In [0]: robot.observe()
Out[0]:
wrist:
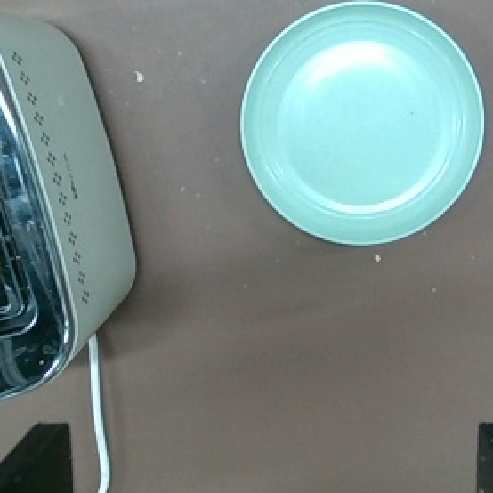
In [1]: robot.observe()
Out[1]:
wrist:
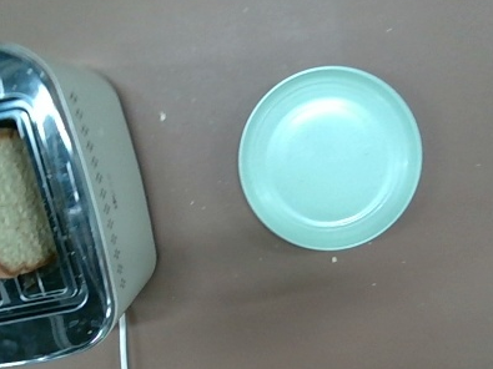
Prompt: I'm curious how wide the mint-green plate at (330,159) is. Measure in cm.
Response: It's about 20.1 centimetres across.

